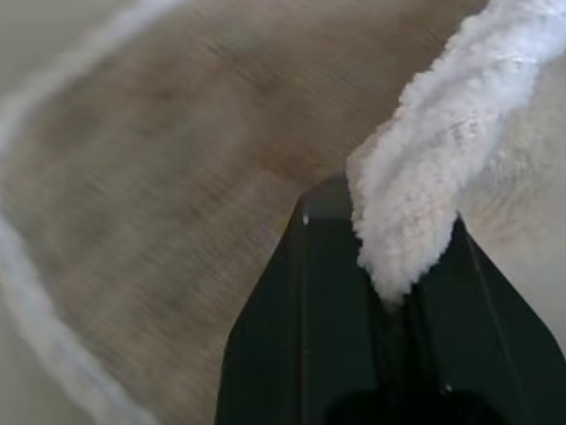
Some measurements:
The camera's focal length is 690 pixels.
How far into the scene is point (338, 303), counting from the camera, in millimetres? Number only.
64
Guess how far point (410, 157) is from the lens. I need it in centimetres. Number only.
7.0
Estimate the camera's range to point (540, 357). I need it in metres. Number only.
0.063
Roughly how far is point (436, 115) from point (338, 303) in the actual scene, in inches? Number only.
0.9
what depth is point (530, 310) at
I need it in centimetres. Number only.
6.6
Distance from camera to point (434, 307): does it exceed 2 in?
yep
